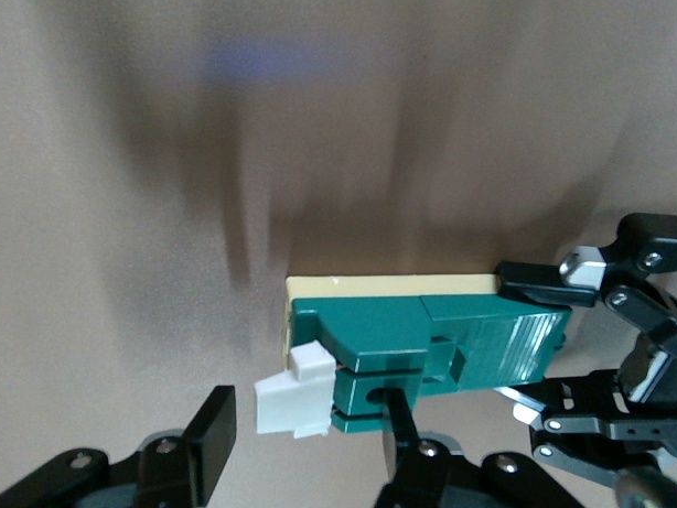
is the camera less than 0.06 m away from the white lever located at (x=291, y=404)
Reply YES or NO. NO
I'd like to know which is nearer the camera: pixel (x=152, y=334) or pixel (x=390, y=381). pixel (x=390, y=381)
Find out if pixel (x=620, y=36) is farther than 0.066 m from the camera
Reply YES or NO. YES
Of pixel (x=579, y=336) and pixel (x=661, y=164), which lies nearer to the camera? pixel (x=661, y=164)
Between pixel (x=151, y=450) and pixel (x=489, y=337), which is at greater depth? pixel (x=489, y=337)
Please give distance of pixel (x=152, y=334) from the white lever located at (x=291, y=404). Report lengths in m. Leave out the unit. 0.070
